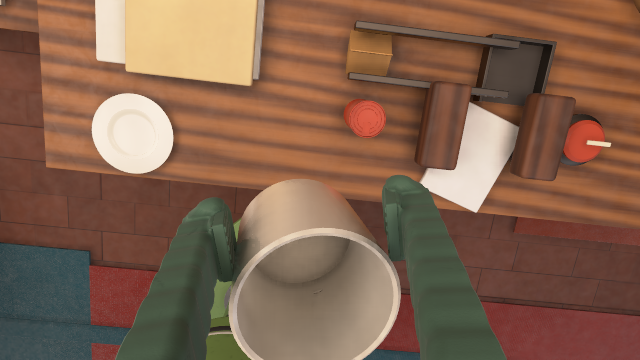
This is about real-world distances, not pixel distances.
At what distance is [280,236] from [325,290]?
0.348 ft

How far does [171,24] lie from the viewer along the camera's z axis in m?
0.763

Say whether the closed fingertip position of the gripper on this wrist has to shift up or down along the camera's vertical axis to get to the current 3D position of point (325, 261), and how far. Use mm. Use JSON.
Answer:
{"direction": "down", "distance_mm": 37}

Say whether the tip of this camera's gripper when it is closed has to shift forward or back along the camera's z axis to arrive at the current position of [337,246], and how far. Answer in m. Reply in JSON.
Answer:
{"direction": "forward", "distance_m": 0.051}

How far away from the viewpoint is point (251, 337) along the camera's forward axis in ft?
0.673

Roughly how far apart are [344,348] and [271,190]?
10.7 cm

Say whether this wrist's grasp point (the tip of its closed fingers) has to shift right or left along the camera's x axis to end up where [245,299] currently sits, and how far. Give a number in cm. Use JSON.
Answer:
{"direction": "left", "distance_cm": 3.7}

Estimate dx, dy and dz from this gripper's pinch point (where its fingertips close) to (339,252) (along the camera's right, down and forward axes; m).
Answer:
(0.022, 0.030, 0.053)

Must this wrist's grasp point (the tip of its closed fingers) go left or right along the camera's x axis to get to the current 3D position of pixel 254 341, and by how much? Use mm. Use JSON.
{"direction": "left", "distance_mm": 29}

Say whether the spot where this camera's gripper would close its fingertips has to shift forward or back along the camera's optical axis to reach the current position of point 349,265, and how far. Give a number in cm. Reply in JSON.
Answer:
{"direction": "forward", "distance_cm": 4.0}

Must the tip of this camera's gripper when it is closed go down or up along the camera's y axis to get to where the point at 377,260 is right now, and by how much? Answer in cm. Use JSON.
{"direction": "down", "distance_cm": 2.2}

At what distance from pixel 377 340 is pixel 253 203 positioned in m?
0.114

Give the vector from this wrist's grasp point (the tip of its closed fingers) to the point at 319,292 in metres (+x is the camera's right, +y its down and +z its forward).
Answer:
(0.007, 0.056, 0.040)

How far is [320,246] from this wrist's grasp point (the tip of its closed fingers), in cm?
5.5

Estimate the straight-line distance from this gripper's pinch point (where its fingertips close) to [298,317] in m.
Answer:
0.069

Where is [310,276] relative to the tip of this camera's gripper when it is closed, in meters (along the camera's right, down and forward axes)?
(0.000, 0.049, 0.055)

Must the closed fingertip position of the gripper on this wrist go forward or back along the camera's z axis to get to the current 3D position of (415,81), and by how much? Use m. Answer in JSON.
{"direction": "forward", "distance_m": 0.555}

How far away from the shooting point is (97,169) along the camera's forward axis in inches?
34.44

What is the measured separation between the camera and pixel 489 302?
186.5 centimetres

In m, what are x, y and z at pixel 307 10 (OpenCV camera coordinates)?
(-0.027, -0.360, 0.806)
